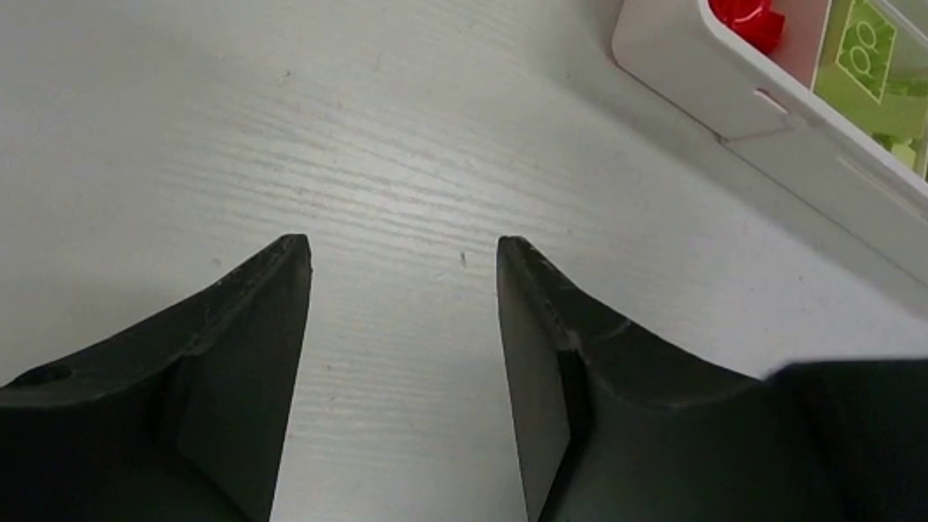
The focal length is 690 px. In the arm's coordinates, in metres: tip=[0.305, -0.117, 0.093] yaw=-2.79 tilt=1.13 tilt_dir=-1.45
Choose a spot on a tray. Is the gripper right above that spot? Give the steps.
Tray: at (698, 46)
Going straight down, the gripper lands at: (304, 270)
Gap right in the picture ~ 0.135 m
Gap up in the picture ~ 0.084 m
Picture right, in the arm's axes = (cos(yaw), sin(yaw)) = (cos(-2.79), sin(-2.79)) = (-0.939, -0.344)
Picture up, in the arm's axes = (-sin(yaw), cos(yaw)) = (0.344, -0.939)
Move = gap right * picture right + gap up * picture up = 0.135 * (-0.939, -0.344) + 0.084 * (0.344, -0.939) = (-0.098, -0.125) m
Goal = tip + move = (0.305, -0.117) + (-0.098, -0.125) = (0.207, -0.242) m
Distance to move = sqrt((-0.098)**2 + (-0.125)**2) = 0.159 m
Lined up (within 0.02 m)? 0.159 >= 0.02, so no
